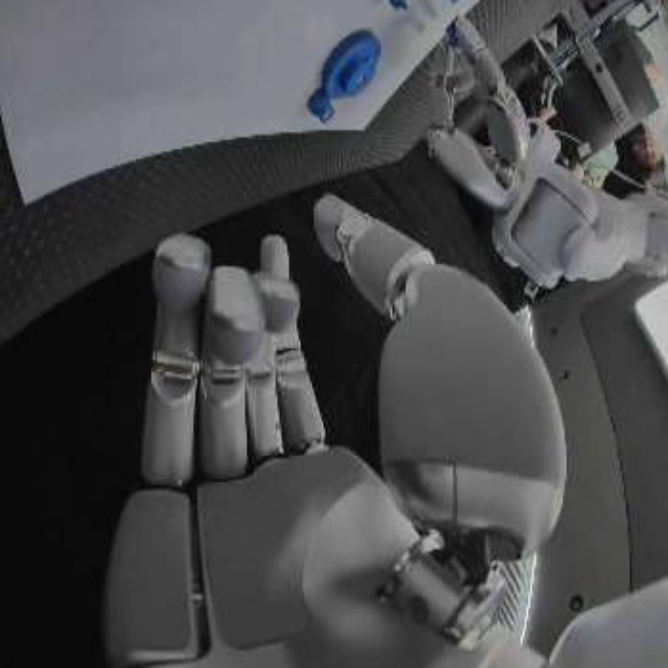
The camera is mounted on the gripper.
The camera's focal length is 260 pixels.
[INFO] the spot at pixel x=180, y=113 vs the spot at pixel x=550, y=347 nearer camera: the spot at pixel x=180, y=113
[INFO] camera-to-spot at pixel x=437, y=215 distance: 194.8 centimetres
[INFO] the spot at pixel x=289, y=71 z-depth: 15.1 centimetres
[INFO] camera-to-spot at pixel x=351, y=152 distance: 38.9 centimetres
[INFO] the spot at pixel x=295, y=228 depth (from camera): 90.0 centimetres
[INFO] spatial distance the spot at pixel x=180, y=113 to the spot at pixel x=351, y=152: 32.7 centimetres
